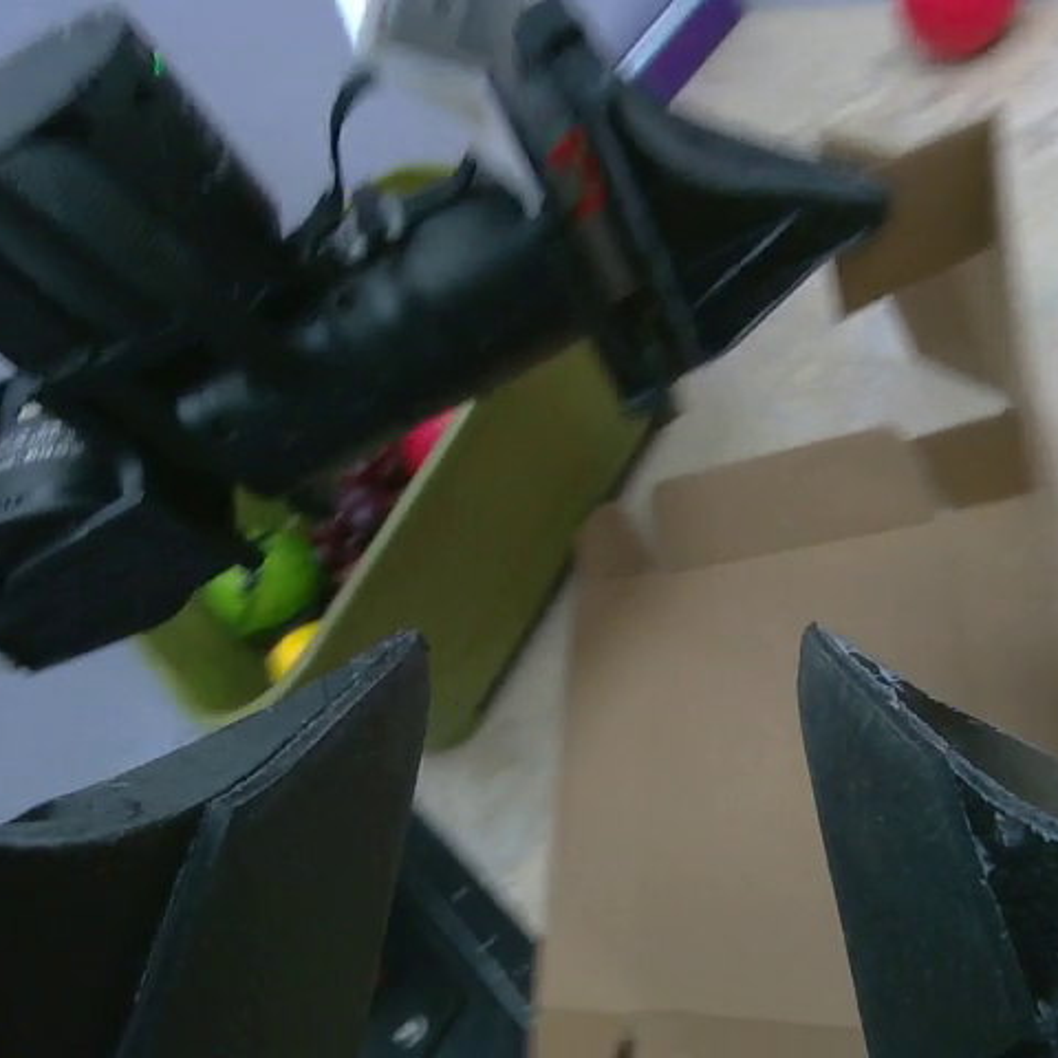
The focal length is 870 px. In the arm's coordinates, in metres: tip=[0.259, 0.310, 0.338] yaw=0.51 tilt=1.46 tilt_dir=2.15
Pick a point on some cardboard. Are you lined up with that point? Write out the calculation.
Cardboard: pixel (695, 942)
Spot straight below the gripper: (1006, 912)
Error right in the picture ≈ -0.154 m
Error up in the picture ≈ -0.001 m
Picture right, in the arm's axes = (cos(yaw), sin(yaw)) = (cos(0.51), sin(0.51)) = (0.873, 0.488)
Picture up, in the arm's axes = (-sin(yaw), cos(yaw)) = (-0.488, 0.873)
Move = error right × picture right + error up × picture up = -0.154 × (0.873, 0.488) + (-0.001) × (-0.488, 0.873) = (-0.134, -0.076) m
New position = tip + move = (0.259, 0.310) + (-0.134, -0.076) = (0.125, 0.234) m
Distance to move = √((-0.134)² + (-0.076)²) = 0.154 m
Lined up (within 0.02 m)? 0.154 ≥ 0.02, so no
